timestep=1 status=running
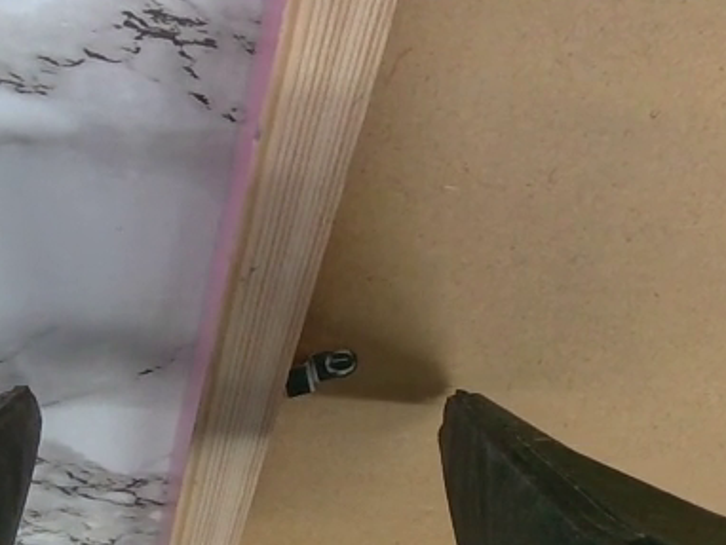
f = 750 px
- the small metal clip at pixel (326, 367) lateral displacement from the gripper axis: right by 0.7 inches
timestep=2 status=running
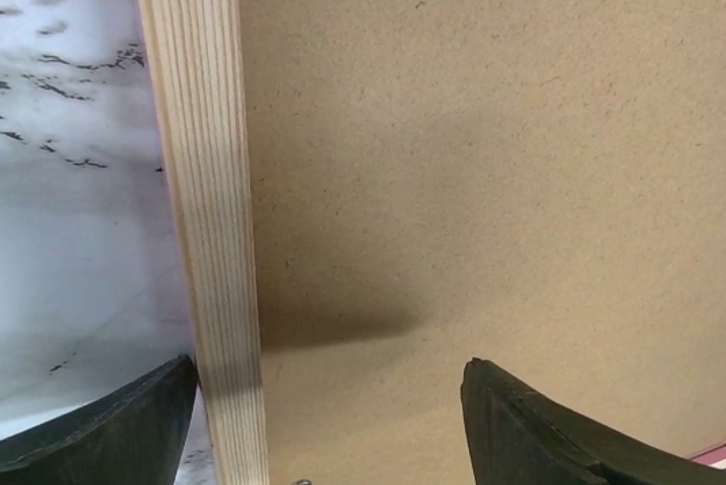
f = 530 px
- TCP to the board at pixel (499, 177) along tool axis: 1.6 inches
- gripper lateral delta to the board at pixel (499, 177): right by 1.8 inches
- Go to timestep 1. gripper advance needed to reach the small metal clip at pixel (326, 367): 0.4 inches
